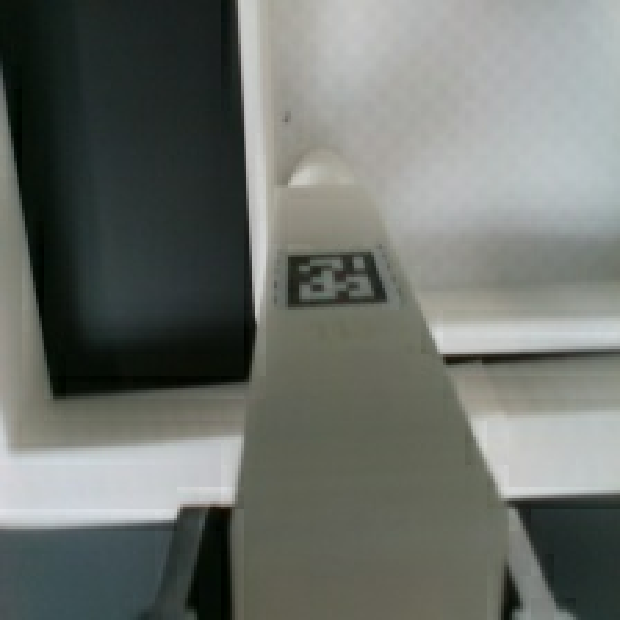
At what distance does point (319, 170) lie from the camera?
182 mm

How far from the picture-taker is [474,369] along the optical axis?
18.7cm

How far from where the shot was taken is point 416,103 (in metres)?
0.18

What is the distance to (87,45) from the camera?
0.18m

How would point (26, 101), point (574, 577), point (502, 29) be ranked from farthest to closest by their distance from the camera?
point (574, 577) > point (26, 101) > point (502, 29)

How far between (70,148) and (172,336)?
0.208 feet

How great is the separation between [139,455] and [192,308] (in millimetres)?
43

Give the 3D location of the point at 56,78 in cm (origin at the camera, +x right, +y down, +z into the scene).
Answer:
(-11.0, -5.4, 18.8)

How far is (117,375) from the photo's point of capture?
0.691ft

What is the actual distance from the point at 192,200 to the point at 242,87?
0.119 feet

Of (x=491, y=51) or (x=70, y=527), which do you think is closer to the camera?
(x=491, y=51)

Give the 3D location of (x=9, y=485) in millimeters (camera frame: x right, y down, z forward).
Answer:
(-132, 44, 189)

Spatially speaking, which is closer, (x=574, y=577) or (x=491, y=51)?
(x=491, y=51)

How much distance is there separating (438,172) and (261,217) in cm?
7.6

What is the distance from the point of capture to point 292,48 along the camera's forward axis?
17.6 cm

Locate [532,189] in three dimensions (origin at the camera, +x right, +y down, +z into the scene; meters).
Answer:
(0.089, -0.027, 0.179)

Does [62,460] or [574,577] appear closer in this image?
[62,460]

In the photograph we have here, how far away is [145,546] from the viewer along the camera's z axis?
22.7 centimetres

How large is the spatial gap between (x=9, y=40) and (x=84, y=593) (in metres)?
0.16

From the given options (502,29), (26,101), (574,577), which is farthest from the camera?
(574,577)

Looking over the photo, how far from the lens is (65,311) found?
207 mm

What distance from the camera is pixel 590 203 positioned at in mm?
179

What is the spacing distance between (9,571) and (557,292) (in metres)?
0.28
